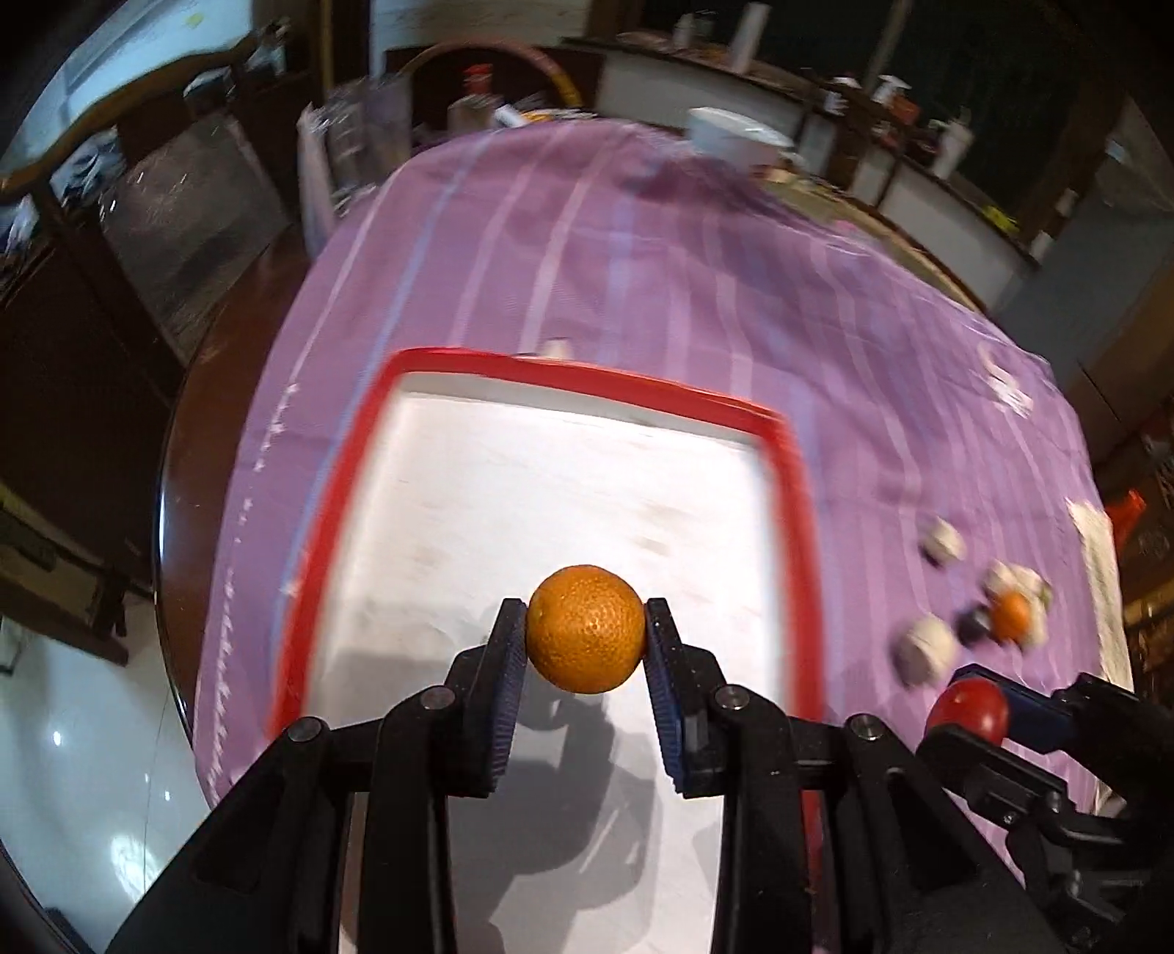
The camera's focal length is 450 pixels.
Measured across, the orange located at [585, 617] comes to 30 mm.
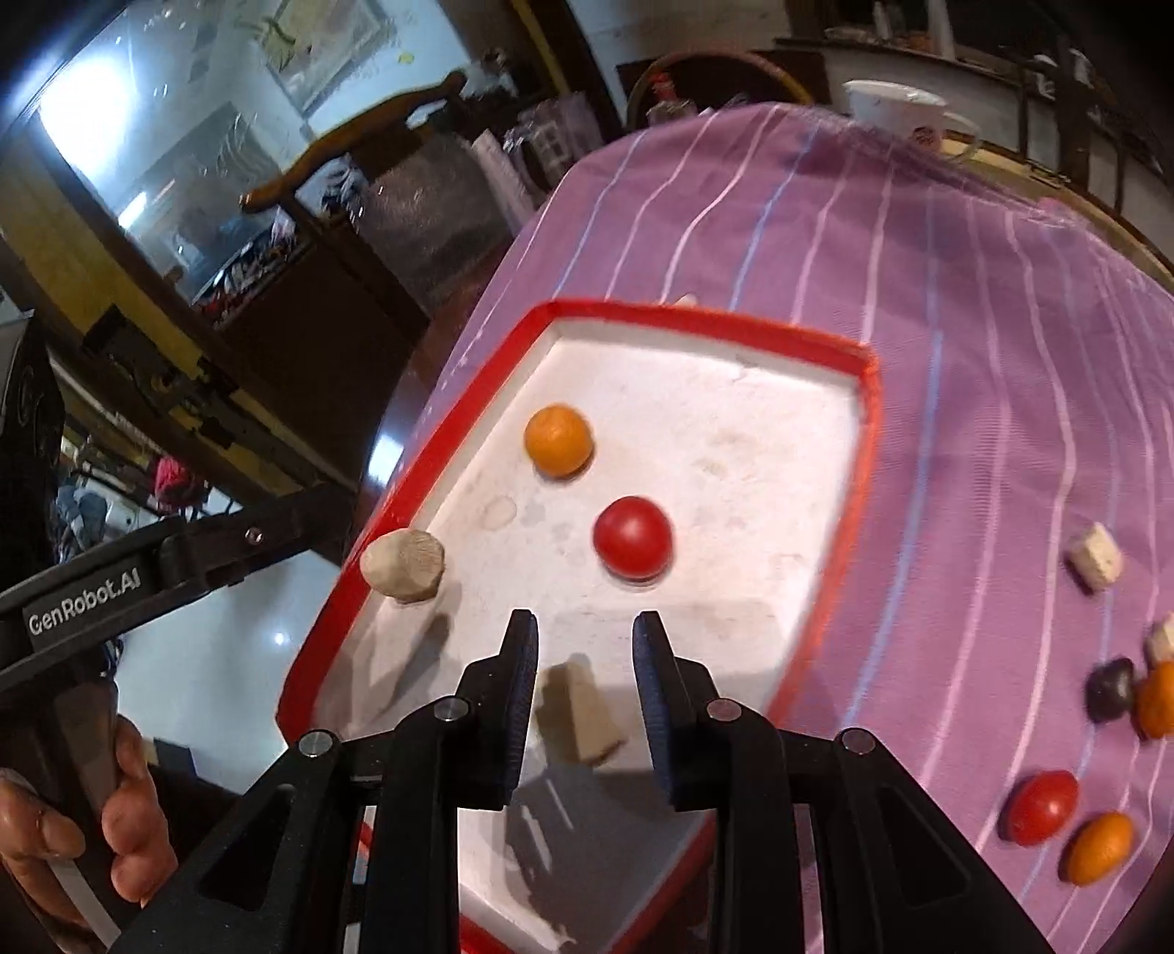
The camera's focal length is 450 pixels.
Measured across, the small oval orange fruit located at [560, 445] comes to 32 mm.
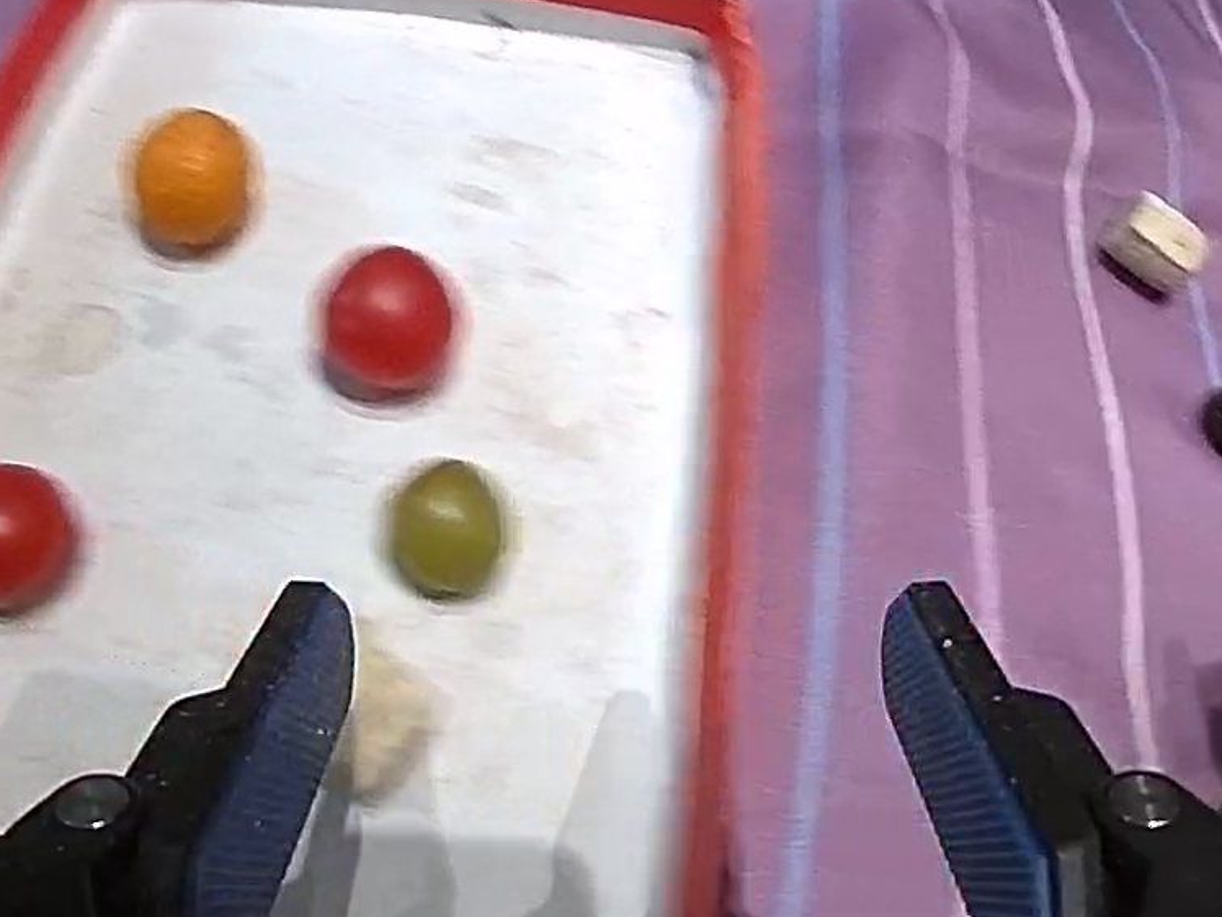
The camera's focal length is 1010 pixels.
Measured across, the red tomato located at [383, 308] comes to 29 mm.
